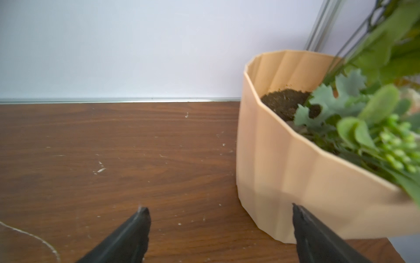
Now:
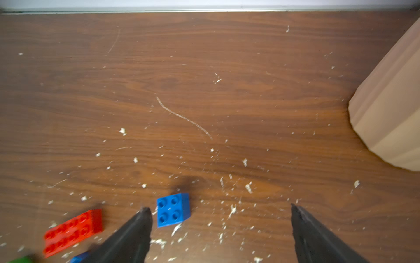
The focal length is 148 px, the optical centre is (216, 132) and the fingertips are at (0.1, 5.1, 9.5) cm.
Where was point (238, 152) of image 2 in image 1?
out of view
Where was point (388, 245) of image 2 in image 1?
out of view
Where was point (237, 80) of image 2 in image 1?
[124, 168]
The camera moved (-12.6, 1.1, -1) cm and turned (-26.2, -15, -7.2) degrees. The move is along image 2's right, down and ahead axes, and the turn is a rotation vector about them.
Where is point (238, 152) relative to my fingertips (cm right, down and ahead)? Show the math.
In image 1: out of view, so can't triangulate
Depth by eye ≈ 24.2 cm
Right of the camera ≈ 3.5 cm
Down from the camera ≈ 3.1 cm
From the fingertips = (right, down, depth) − fingertips = (3.5, 3.1, 24.2) − (0.1, 5.1, 9.5) = (3.4, -2.0, 14.7) cm
Between the fingers? no
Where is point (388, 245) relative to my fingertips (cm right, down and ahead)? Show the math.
In image 1: out of view, so can't triangulate
Depth by eye ≈ 18.5 cm
Right of the camera ≈ 21.6 cm
Down from the camera ≈ 13.4 cm
From the fingertips = (right, down, depth) − fingertips = (21.6, 13.4, 18.5) − (0.1, 5.1, 9.5) = (21.5, 8.3, 9.0) cm
Between the fingers? no
